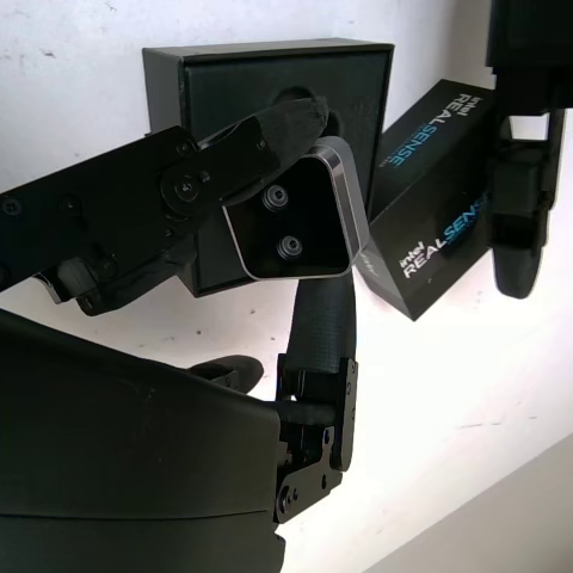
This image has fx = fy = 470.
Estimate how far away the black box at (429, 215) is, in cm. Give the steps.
Real size ≈ 12.1 cm
Opposite edges: (409, 316), (456, 84)
Size in the image = sqrt((456 - 409)^2 + (316 - 84)^2) = 237 px
Distance = focal length * real size / size in the image = 470 * 12.1 / 237 = 24.0 cm
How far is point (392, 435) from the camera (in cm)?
43.0
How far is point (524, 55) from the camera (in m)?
0.178
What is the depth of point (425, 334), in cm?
36.6
